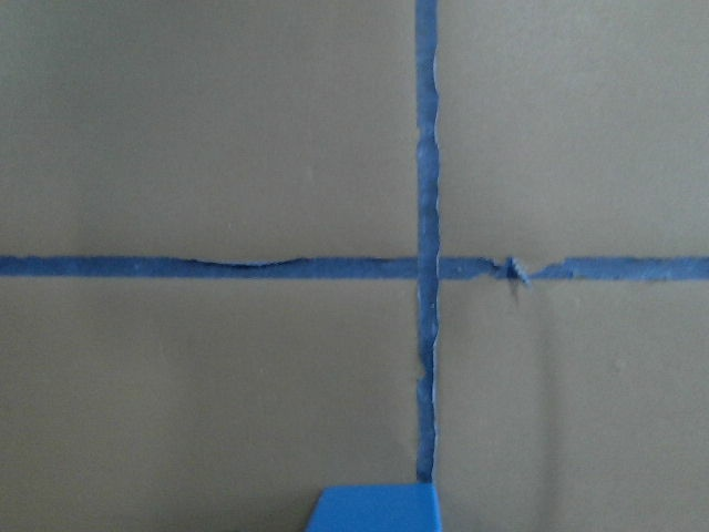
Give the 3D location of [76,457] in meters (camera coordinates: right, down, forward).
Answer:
(-0.128, 0.089, 0.235)

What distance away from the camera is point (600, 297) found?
21.9cm

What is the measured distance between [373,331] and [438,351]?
2.9 centimetres

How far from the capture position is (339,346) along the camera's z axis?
0.227 metres

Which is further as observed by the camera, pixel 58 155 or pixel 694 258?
pixel 58 155

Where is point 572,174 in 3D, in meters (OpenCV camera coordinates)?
(0.093, -0.039, 0.221)

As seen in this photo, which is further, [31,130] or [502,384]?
[31,130]

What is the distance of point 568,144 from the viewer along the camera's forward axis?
221 mm

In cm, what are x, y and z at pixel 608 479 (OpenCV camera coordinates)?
(10.7, 9.1, 21.6)

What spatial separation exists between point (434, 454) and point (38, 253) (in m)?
0.204

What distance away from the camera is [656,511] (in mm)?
214

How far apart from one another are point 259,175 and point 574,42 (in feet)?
0.491

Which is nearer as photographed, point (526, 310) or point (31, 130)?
point (526, 310)

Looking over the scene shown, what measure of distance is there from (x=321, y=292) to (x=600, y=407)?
129 mm

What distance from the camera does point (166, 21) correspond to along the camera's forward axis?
237 mm

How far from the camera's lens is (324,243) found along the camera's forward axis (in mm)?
229

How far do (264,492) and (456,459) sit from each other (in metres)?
0.086

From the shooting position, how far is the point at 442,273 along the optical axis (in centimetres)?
22.4

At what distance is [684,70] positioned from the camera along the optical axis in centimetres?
21.8

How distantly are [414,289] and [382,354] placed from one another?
0.032m

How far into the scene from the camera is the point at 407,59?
0.228 meters
